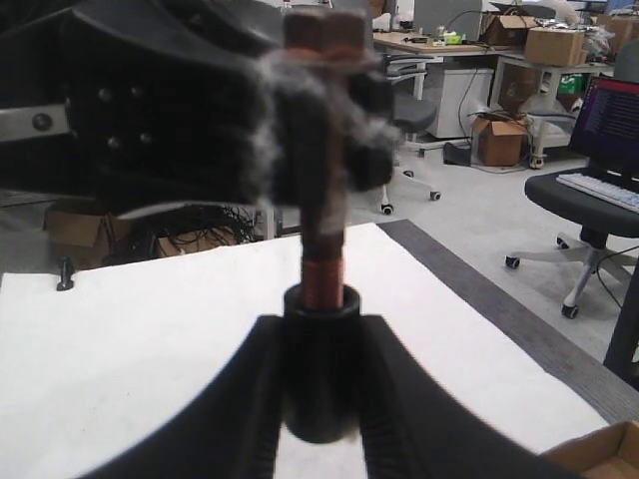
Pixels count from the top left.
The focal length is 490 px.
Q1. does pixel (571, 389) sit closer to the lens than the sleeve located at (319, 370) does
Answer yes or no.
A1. No.

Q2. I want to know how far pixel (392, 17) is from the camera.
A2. Pixel (392, 17) is at a depth of 3984 mm.

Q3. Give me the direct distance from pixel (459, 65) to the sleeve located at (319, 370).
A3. distance from pixel (459, 65) to the sleeve located at (319, 370) is roughly 3627 mm

